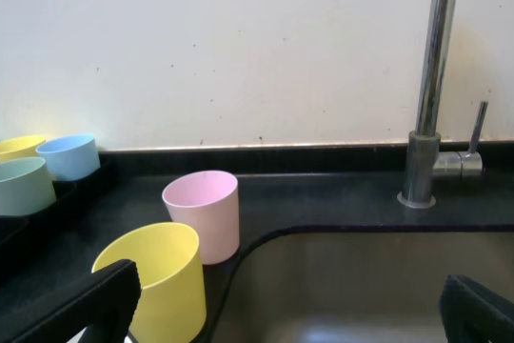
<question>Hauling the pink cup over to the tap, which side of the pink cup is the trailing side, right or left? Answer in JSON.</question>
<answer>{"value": "left"}</answer>
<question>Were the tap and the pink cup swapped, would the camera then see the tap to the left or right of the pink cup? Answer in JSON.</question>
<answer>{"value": "left"}</answer>
